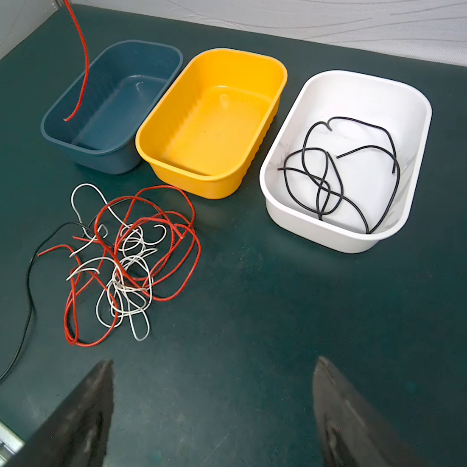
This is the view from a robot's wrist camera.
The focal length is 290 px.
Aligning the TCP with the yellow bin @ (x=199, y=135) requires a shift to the left.
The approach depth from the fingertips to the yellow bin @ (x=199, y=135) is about 0.416 metres.
